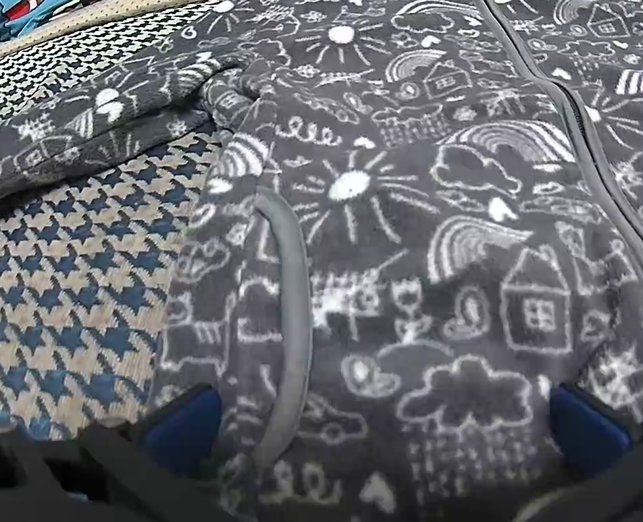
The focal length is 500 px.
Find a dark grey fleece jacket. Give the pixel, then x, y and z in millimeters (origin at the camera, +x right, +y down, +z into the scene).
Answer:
[442, 161], at (48, -41, 198)

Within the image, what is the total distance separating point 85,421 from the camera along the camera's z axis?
16.5cm

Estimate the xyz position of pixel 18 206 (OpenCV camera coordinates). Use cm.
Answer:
(-19.0, -3.4, 27.3)

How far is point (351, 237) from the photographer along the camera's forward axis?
17.2 centimetres

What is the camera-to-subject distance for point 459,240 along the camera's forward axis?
0.524 ft

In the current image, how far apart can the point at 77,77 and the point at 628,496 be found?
0.469m

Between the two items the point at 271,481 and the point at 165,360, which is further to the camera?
the point at 165,360

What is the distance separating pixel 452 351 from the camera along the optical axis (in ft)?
0.473

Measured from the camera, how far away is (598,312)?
0.466 ft

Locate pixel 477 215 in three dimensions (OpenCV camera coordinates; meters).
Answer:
(0.055, -0.016, 0.173)

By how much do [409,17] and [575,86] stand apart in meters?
0.128

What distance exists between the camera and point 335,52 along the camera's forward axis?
30.8cm

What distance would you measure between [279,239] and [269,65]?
0.165m

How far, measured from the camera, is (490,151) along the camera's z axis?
8.14 inches

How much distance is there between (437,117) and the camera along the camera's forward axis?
0.250 m

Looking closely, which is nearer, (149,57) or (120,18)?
(149,57)

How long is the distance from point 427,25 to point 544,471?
295 millimetres

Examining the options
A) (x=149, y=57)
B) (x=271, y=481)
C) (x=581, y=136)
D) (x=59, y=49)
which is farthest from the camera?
(x=59, y=49)

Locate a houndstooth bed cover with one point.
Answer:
(9, 323)
